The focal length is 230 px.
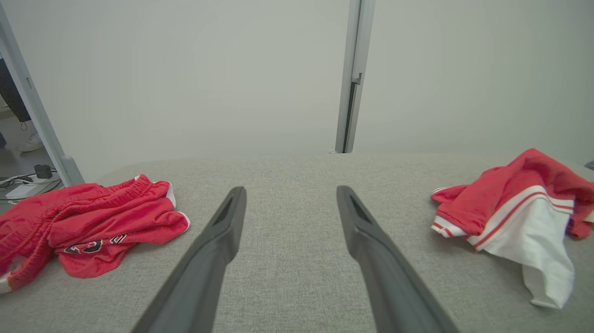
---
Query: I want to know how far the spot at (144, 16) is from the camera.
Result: roughly 58.5 cm
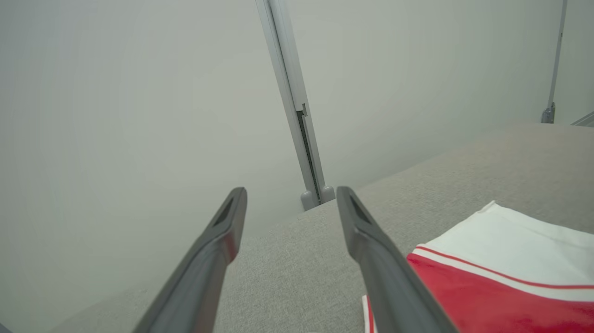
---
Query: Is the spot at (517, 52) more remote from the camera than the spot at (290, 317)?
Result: yes
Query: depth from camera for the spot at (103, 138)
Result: roughly 49.5 cm
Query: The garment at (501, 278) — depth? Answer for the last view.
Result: roughly 19.5 cm
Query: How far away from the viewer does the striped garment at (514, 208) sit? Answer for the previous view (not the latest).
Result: roughly 22.1 cm
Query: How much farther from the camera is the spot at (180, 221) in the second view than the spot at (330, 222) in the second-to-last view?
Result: 33.9 cm
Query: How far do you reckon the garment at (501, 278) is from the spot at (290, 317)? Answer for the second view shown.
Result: roughly 19.9 cm
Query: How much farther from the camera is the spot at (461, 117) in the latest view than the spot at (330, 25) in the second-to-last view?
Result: 13.2 cm
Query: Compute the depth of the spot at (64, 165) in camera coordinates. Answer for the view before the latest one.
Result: roughly 77.2 cm
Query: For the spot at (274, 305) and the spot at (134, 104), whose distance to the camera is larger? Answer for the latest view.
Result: the spot at (134, 104)
